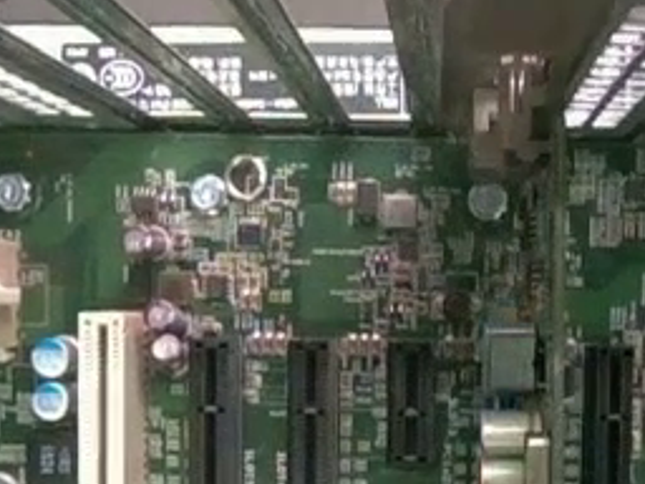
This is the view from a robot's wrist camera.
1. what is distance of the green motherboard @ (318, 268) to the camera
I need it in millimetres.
212
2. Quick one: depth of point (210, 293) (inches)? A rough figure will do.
8
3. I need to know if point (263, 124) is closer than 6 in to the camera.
No
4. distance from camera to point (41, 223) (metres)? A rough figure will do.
0.22
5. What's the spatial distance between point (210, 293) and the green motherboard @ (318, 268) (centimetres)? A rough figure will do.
2
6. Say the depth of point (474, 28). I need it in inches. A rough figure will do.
5
